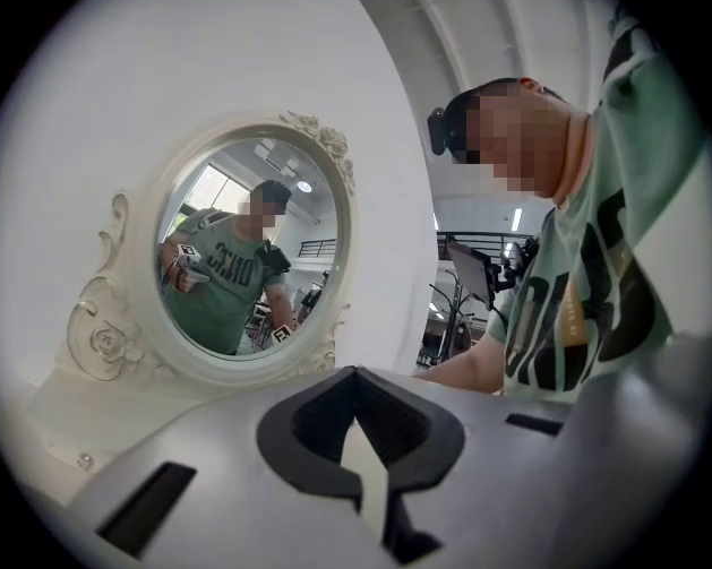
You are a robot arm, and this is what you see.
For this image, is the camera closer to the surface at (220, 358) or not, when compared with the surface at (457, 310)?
Yes.
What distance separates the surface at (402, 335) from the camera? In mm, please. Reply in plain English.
Looks like 1123 millimetres.
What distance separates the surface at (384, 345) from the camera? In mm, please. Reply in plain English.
About 895 millimetres from the camera.
